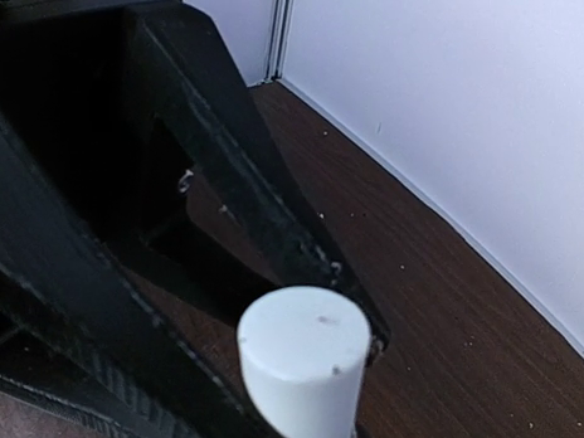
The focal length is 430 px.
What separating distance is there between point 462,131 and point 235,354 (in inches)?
18.02

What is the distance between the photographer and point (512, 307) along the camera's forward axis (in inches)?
22.01

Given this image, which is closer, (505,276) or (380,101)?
(505,276)

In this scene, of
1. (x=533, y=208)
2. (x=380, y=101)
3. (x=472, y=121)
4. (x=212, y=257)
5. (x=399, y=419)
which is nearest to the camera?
(x=212, y=257)

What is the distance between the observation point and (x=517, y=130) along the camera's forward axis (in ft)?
1.758

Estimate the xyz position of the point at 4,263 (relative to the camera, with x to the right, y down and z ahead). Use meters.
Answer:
(-0.031, 0.005, 0.038)

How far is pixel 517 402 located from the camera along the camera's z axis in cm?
45.3

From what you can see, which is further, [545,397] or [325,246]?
[545,397]

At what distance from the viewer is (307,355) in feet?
0.136

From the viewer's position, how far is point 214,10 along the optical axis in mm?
742

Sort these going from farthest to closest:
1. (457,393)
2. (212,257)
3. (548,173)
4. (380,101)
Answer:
(380,101) → (548,173) → (457,393) → (212,257)

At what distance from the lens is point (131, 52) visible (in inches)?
2.80

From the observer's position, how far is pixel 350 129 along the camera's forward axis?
803 millimetres

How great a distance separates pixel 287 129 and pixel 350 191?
0.183m

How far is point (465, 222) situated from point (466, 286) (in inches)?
5.15

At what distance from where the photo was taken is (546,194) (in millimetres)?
530

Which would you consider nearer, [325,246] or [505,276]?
[325,246]

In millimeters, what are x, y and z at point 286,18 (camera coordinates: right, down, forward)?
(-11, -422, 832)

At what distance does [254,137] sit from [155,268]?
0.046m

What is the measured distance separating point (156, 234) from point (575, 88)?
550 mm

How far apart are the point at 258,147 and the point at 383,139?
71.4cm

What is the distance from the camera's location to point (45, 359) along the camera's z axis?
0.215 ft

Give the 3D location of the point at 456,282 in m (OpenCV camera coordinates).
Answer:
(0.235, 0.091, 0.576)
